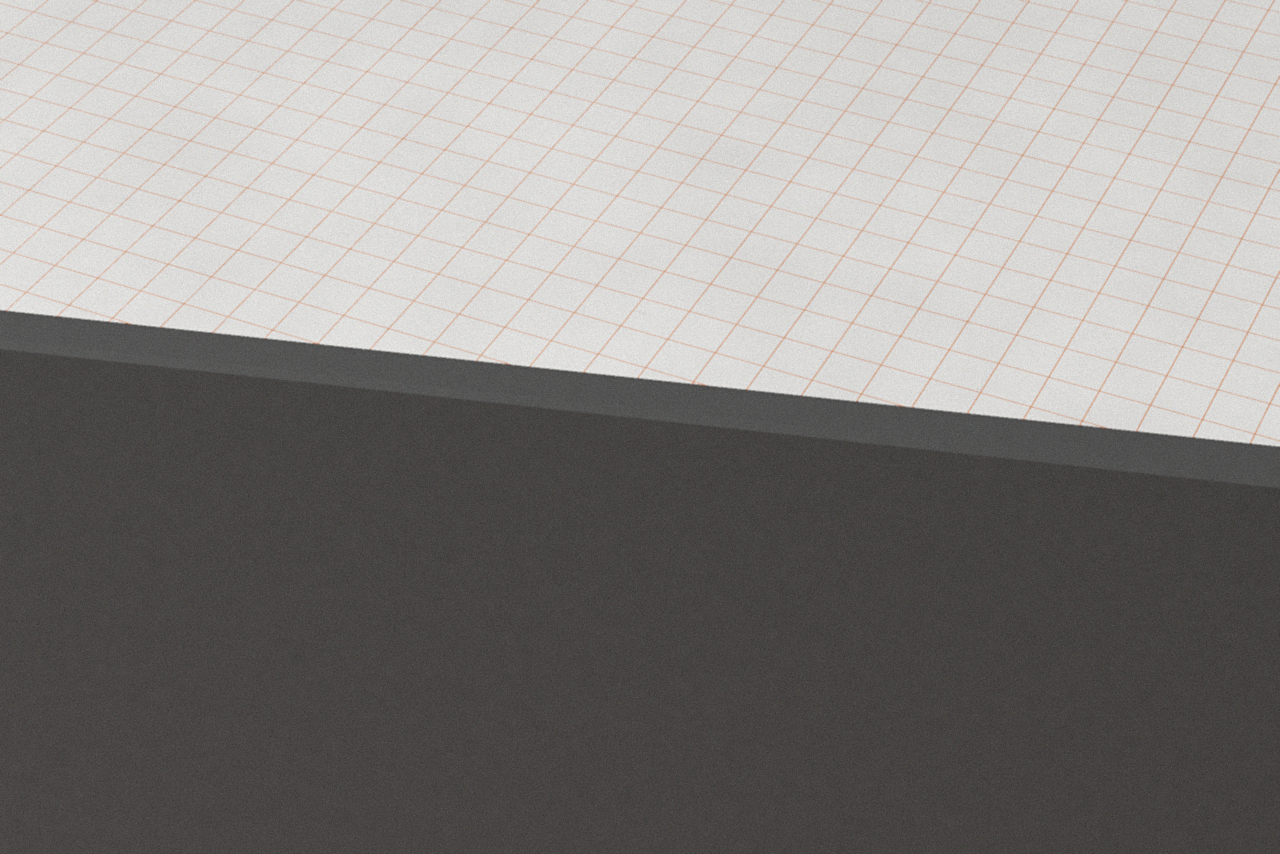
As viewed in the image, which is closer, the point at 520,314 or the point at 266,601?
the point at 266,601

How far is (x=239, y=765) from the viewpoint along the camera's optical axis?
19.05 inches

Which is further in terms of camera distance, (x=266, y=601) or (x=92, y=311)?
(x=92, y=311)

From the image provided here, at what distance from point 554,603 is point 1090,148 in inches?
18.20

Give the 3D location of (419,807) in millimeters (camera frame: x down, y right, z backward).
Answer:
(62, -36, -484)

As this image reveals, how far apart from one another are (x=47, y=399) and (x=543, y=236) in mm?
410

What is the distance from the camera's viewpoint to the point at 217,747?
1.580ft

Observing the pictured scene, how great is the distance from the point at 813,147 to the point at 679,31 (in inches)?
3.00

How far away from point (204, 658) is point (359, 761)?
0.032 m

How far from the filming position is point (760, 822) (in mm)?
471

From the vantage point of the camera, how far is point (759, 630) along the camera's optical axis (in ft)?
1.438

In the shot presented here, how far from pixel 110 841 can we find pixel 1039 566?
0.179m

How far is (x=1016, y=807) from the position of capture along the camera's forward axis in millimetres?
457

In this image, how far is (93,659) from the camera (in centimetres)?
47.1

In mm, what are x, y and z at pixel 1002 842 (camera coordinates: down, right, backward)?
(65, 57, -464)

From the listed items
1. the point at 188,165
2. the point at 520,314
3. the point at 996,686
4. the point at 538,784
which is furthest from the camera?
the point at 188,165

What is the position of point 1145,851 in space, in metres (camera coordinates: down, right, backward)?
(0.066, 0.079, -0.459)

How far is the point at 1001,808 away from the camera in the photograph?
1.502ft

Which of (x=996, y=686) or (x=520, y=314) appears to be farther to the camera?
(x=520, y=314)

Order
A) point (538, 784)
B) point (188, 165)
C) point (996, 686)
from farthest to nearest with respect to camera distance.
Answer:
point (188, 165) → point (538, 784) → point (996, 686)

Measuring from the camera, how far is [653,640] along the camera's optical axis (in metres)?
0.444

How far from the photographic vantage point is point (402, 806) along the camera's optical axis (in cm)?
48.4

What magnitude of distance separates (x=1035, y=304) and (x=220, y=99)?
0.840 feet
